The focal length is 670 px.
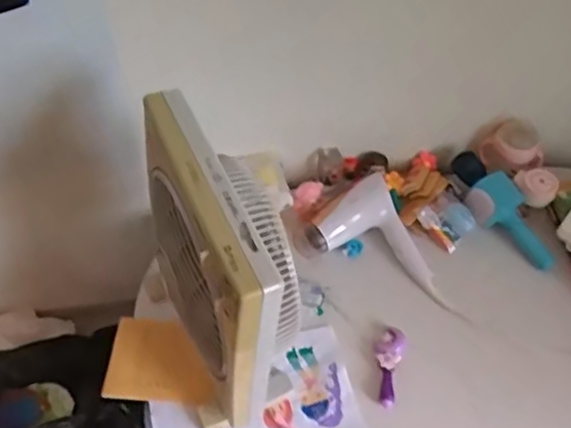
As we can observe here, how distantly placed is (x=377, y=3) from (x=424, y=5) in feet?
0.321

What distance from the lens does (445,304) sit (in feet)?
3.625

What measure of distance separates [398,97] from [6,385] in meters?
0.975

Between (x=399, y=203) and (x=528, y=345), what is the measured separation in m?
0.330

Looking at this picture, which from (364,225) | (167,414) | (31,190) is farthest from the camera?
(31,190)

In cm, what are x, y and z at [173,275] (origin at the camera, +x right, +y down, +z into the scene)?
(-14.0, 7.8, 84.1)

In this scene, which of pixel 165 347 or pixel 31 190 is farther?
pixel 31 190

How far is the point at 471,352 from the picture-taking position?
3.467 ft

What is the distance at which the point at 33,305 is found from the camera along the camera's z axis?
1452 mm

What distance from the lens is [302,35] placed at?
1.220 metres

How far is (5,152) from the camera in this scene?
1.189 metres

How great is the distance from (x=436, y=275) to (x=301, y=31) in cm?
49.5

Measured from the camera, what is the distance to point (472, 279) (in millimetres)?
1145

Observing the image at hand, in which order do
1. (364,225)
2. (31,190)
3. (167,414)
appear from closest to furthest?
(167,414) → (364,225) → (31,190)

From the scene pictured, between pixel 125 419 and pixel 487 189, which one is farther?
pixel 125 419

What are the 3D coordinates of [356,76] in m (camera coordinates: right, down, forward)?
(0.140, -0.270, 1.324)

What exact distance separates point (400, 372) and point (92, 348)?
645 millimetres

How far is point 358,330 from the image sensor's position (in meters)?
1.068

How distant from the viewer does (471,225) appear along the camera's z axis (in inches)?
46.41

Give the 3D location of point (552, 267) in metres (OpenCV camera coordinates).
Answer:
(0.458, 0.092, 1.148)

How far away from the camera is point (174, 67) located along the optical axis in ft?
3.783

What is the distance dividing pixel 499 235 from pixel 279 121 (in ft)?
1.535

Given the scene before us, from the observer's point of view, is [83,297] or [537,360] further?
[83,297]
